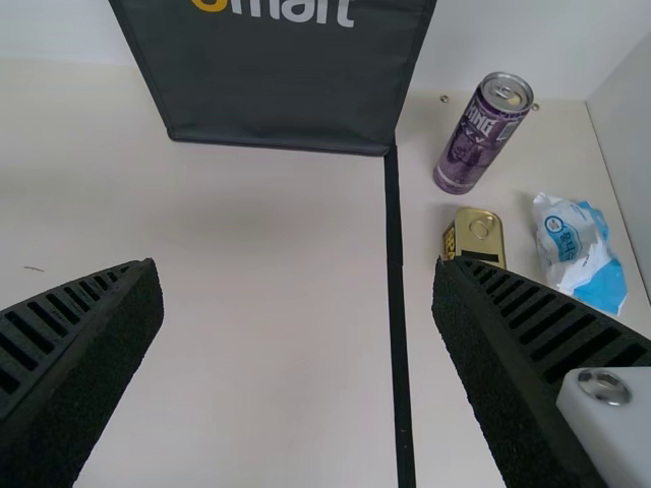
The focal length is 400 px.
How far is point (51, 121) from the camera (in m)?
0.525
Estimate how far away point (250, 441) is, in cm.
38.2
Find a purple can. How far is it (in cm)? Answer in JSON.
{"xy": [502, 99], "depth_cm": 39.4}
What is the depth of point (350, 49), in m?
0.394
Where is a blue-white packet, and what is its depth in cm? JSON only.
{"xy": [582, 266], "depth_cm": 42.0}
